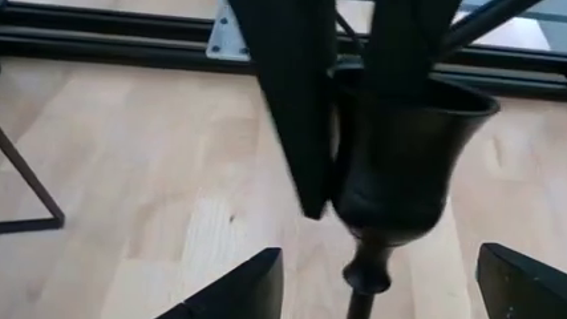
Sideways and up-down adjustment to point the claw at the slim dark stem seen at <363, 301>?
Left: 0.4 centimetres / down: 0.2 centimetres
fingertips to the black candle stick holder seen at <404, 134> under 2 centimetres?
a: No
b: Yes
a
The slim dark stem seen at <363, 301> — depth?
a: 16.4 centimetres
b: 9.7 centimetres
b
